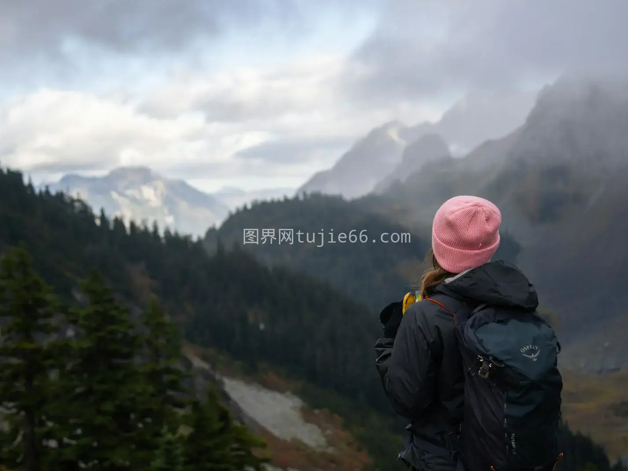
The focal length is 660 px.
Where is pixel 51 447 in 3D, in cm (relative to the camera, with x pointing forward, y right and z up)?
(1774, -699, -567)

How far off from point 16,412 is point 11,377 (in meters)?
0.94

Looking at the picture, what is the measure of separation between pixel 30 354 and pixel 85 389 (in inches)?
65.5

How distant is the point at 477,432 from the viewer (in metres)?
4.20

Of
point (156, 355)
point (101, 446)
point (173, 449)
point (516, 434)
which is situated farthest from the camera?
point (156, 355)

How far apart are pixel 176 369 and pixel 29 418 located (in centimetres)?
512

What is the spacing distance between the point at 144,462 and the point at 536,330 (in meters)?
15.2

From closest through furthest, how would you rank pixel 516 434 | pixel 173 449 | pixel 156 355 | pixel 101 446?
pixel 516 434 → pixel 173 449 → pixel 101 446 → pixel 156 355

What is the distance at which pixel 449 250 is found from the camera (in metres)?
4.69

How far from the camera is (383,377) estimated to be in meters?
4.63

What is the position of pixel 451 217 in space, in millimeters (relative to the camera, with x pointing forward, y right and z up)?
(4648, 970, 128)

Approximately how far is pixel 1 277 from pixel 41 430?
13.5 feet

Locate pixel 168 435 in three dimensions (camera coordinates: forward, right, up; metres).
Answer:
(13.98, -3.05, -4.21)

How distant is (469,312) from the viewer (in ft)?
14.4

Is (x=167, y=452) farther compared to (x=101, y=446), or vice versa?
(x=101, y=446)

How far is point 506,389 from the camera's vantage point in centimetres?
407

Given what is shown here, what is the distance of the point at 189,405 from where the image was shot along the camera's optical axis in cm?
1797

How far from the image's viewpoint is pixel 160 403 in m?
18.8

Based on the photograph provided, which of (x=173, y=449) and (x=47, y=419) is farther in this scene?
(x=47, y=419)

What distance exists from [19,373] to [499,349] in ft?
52.7

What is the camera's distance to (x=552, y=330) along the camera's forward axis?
407 cm

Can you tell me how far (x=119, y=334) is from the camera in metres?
18.0

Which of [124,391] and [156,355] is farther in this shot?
[156,355]
